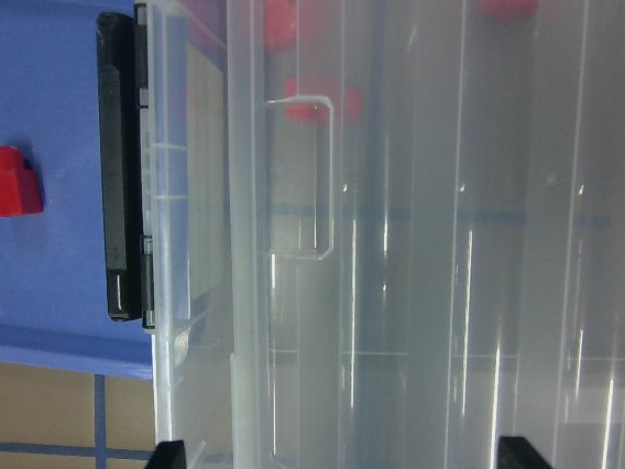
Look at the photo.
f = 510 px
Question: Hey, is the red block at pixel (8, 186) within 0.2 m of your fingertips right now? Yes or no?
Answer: No.

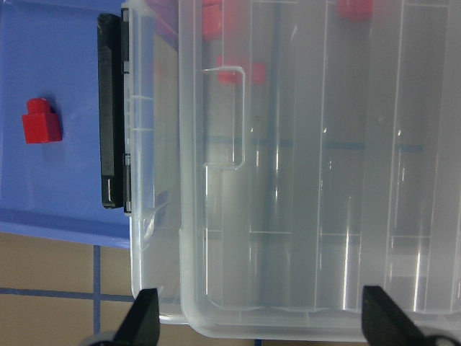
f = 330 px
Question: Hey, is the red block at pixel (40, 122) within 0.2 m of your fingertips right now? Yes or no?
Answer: No.

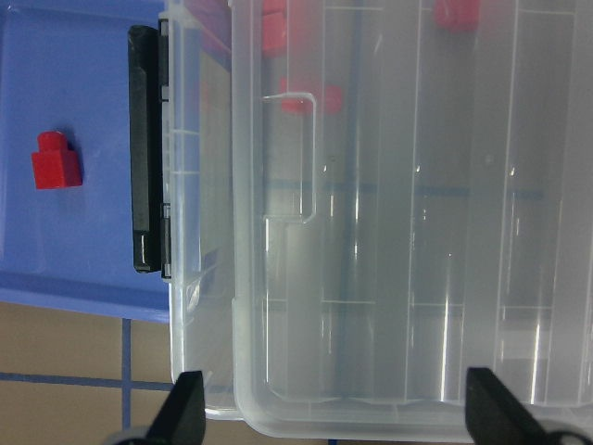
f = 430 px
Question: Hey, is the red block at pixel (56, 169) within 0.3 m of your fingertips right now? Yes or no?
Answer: No.

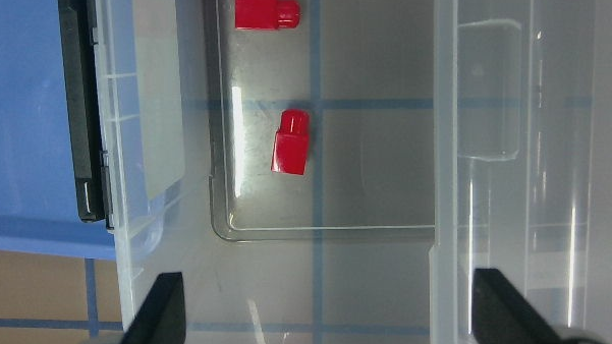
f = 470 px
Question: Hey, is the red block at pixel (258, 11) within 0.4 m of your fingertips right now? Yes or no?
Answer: Yes.

